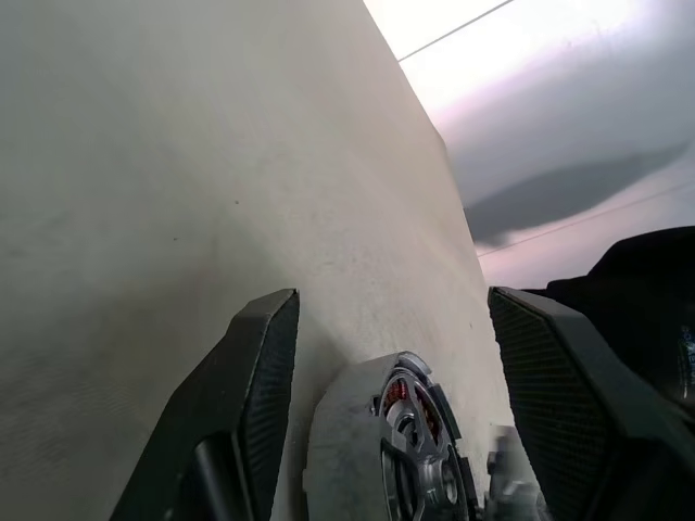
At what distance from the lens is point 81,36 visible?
4.08 inches

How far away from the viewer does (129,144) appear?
105 mm

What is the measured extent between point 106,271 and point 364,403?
0.236 ft

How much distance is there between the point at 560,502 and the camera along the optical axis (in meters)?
0.071

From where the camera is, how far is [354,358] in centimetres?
16.4

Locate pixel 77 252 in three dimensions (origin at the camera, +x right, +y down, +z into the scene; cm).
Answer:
(-5.3, -0.2, 8.3)

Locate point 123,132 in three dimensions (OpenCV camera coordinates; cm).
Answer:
(-5.5, -3.3, 10.4)

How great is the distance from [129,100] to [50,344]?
69 mm

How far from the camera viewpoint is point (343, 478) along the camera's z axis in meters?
0.104

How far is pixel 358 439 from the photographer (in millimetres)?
108

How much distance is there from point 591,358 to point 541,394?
0.046ft

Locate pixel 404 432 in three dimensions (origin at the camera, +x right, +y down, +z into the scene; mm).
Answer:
(18, 51, 127)

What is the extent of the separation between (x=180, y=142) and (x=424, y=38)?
52.6 centimetres

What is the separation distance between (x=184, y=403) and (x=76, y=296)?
0.033 metres

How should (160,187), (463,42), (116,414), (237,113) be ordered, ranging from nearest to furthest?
(116,414) → (160,187) → (237,113) → (463,42)

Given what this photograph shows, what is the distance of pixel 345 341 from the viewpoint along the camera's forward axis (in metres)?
0.163

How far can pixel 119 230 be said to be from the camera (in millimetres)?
93

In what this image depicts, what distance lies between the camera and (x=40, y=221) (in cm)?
7.9

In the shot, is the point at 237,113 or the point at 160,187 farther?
the point at 237,113

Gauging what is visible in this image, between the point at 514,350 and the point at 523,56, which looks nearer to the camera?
the point at 514,350

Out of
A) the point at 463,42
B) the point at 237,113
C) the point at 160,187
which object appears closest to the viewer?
the point at 160,187

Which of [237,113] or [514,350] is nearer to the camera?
[514,350]
